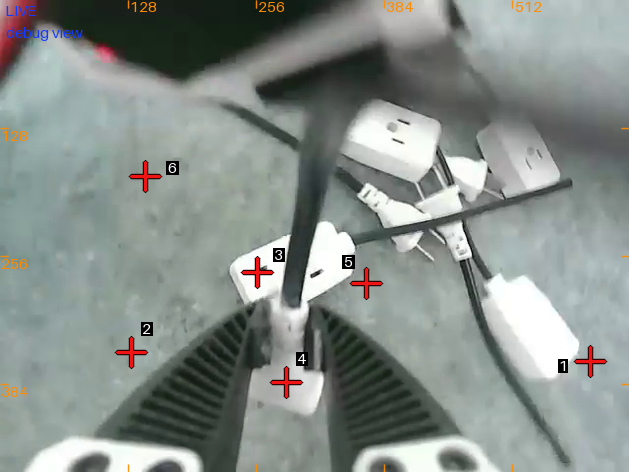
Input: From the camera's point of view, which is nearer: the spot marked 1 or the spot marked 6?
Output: The spot marked 6
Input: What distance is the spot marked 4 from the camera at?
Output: 13.1 cm
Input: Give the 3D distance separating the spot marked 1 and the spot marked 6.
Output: 26.1 cm
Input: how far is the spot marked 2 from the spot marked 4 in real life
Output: 8.6 cm
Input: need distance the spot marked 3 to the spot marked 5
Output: 6.2 cm
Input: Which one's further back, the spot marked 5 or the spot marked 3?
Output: The spot marked 5
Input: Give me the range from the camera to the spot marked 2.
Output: 18.5 cm
